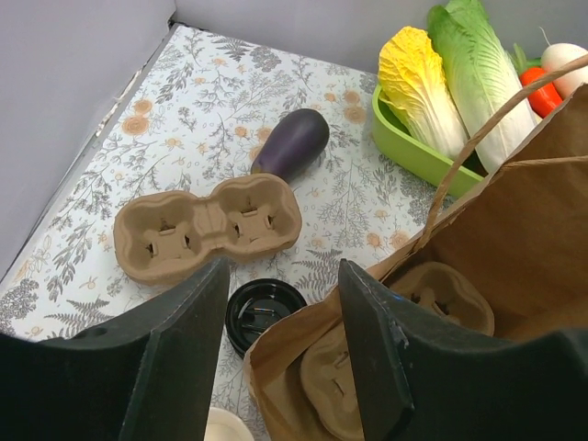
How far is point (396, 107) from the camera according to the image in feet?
1.766

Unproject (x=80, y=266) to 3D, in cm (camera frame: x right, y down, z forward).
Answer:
(-25.7, 5.4, 44.6)

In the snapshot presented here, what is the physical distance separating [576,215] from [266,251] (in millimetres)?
286

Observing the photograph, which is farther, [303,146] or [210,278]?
[303,146]

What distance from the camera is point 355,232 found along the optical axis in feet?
1.656

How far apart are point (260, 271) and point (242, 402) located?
0.505ft

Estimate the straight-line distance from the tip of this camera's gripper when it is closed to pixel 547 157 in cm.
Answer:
21.6

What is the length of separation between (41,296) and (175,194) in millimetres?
200

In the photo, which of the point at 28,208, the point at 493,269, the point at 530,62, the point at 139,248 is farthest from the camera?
the point at 530,62

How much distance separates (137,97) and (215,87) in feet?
0.419

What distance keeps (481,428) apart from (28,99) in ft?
1.745

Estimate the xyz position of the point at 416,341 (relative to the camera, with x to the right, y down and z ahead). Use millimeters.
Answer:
(24, 22, 67)

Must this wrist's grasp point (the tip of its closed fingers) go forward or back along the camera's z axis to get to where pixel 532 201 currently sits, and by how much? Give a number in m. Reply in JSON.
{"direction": "forward", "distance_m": 0.137}

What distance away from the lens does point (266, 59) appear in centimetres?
65.3

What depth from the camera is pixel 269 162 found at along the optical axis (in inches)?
19.03

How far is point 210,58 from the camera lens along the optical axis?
640 millimetres

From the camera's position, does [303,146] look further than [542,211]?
Yes

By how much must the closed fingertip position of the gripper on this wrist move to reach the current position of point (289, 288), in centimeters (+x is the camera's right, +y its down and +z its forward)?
(0.5, 5.3, 25.2)

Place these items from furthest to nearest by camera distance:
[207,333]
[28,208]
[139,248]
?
[28,208] > [139,248] > [207,333]

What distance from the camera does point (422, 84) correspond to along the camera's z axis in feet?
1.666

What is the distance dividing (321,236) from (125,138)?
330 mm

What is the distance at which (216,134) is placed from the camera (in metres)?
0.562

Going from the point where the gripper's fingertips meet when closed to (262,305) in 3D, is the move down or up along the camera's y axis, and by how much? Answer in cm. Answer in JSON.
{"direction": "down", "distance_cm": 7.3}

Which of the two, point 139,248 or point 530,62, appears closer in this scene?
point 139,248

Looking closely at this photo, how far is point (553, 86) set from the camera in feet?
1.626

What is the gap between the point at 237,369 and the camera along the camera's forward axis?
0.409m

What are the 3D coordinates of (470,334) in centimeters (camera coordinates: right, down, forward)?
(3.8, 2.3, 7.3)
